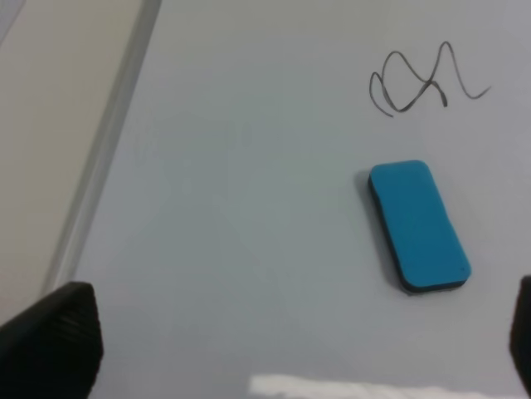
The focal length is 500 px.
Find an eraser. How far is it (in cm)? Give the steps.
Location: (419, 225)
Opposite edges: (397, 162), (441, 289)
Size in pixels = sqrt((441 - 397)^2 + (289 - 162)^2) = 134 px
Actual size ≈ 9.5 cm
Depth = focal length * actual size / size in pixels = 500 * 9.5 / 134 = 35.4 cm
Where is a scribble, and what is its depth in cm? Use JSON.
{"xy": [423, 81], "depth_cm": 42.4}
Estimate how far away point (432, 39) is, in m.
0.450
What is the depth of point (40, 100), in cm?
41.4
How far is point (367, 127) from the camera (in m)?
0.400
